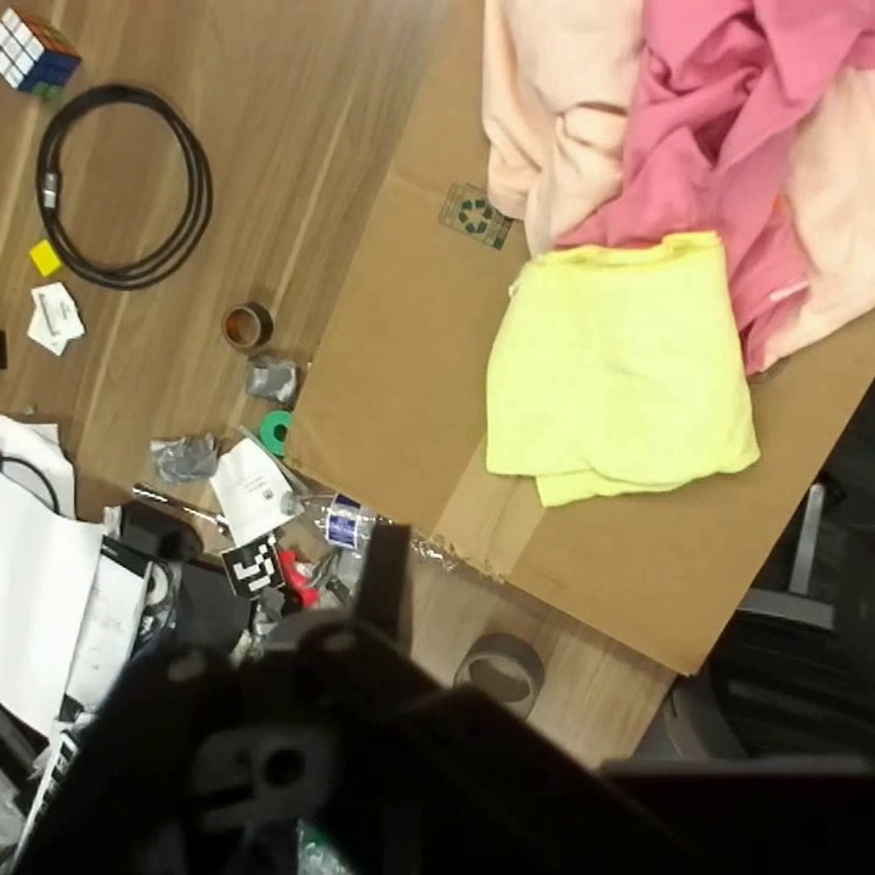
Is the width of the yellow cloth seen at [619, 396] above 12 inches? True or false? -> False
